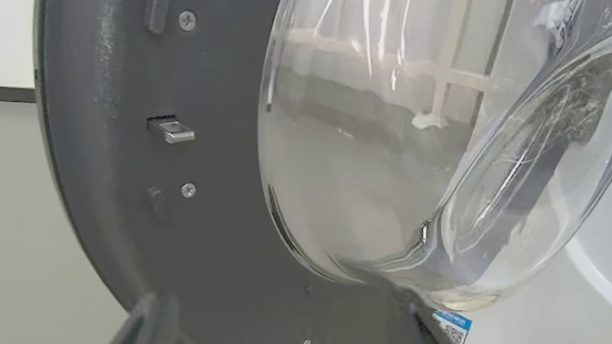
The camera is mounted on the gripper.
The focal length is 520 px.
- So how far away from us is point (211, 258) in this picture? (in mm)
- roughly 258mm
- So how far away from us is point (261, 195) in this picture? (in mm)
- roughly 267mm
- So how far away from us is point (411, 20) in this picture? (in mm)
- roughly 255mm
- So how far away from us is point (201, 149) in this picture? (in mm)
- roughly 232mm
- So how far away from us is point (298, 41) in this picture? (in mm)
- roughly 241mm
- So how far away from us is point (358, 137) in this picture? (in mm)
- roughly 260mm
